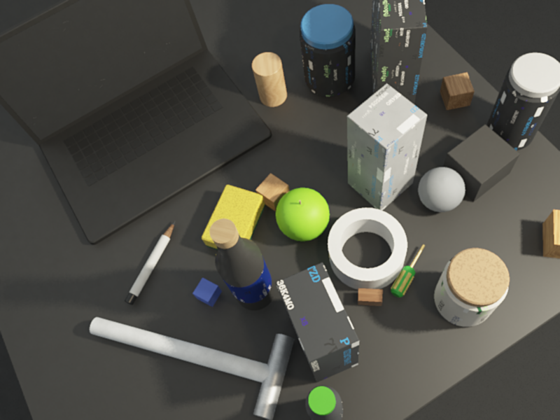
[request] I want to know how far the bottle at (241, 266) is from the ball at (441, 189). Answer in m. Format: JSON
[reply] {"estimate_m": 0.318}
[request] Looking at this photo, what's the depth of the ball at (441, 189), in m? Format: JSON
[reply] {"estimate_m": 0.795}
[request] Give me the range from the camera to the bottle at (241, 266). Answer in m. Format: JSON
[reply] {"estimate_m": 0.674}
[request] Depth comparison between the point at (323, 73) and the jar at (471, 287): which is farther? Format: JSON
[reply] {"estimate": "point at (323, 73)"}
